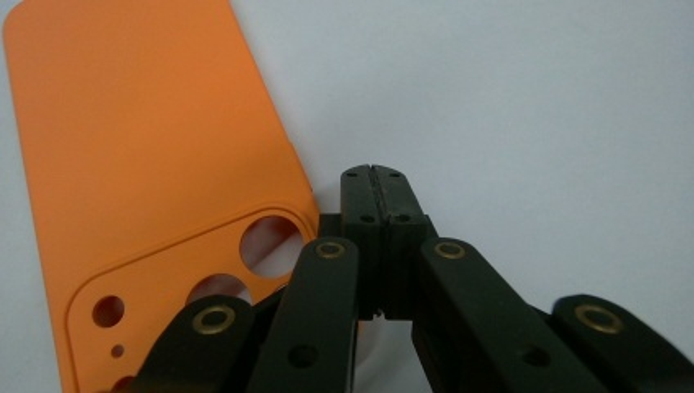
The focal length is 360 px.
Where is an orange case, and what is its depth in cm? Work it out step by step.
Position in the image: (162, 162)
Edges: (32, 201), (295, 156)
Apparent size = √((295 - 32)² + (201 - 156)²) = 267 px
Physical size ≈ 8.4 cm
Depth = focal length × physical size / apparent size = 360 × 8.4 / 267 = 11.3 cm
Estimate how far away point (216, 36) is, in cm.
13.3
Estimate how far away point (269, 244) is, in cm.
10.2
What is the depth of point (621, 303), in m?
0.111
